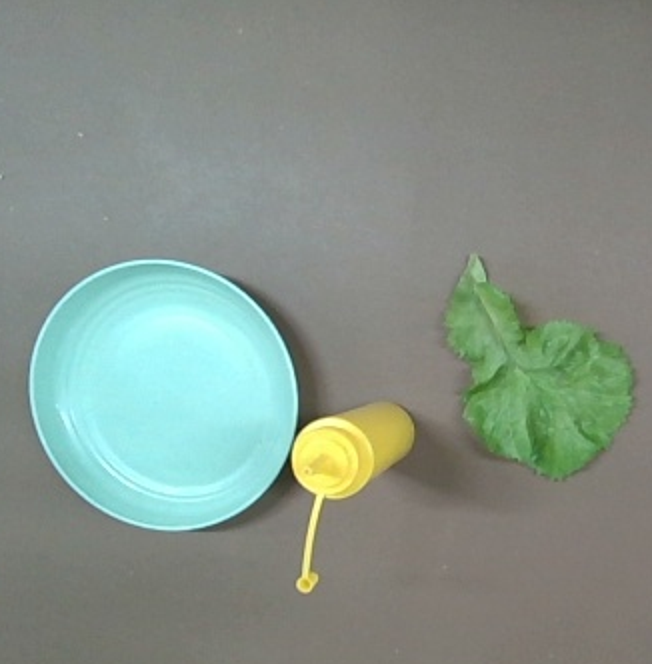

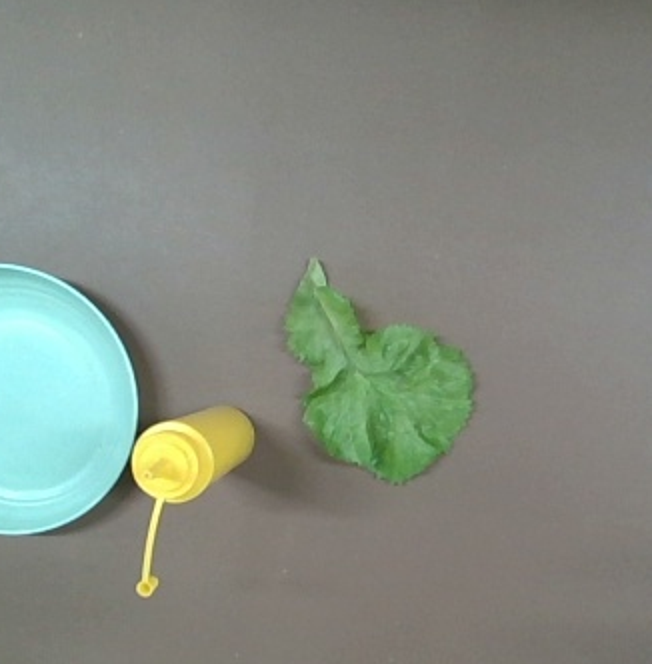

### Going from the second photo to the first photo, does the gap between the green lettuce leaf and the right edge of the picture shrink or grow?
Shrink

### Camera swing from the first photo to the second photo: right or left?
Right

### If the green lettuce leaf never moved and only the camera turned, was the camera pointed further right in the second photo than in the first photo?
Yes

